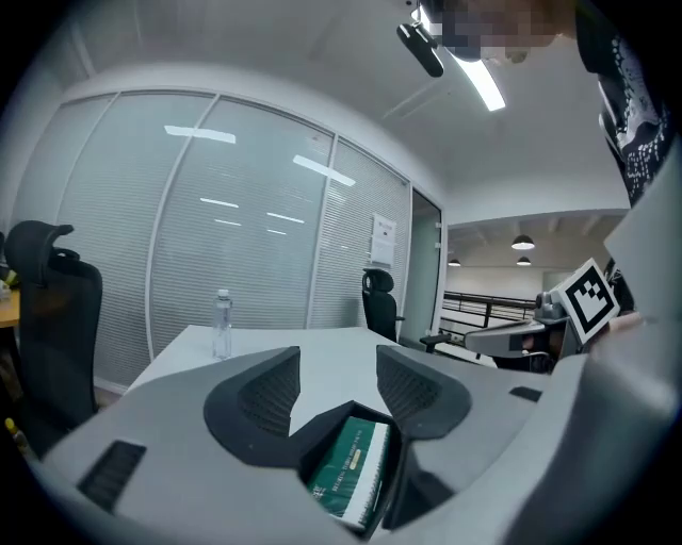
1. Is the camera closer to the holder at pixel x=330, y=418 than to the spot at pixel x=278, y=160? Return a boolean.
True
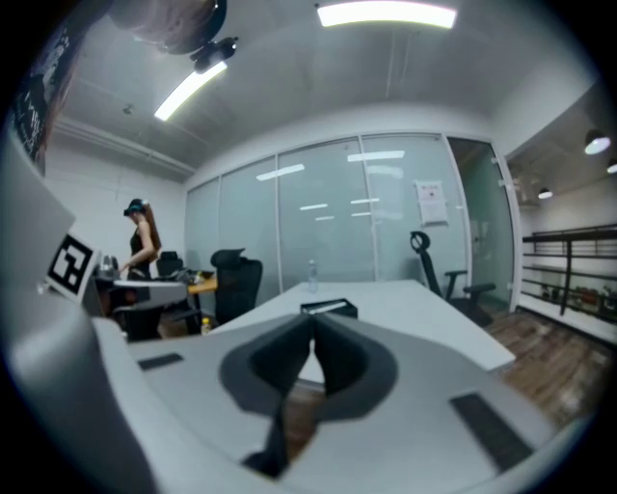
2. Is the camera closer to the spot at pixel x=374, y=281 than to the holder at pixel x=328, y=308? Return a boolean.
False
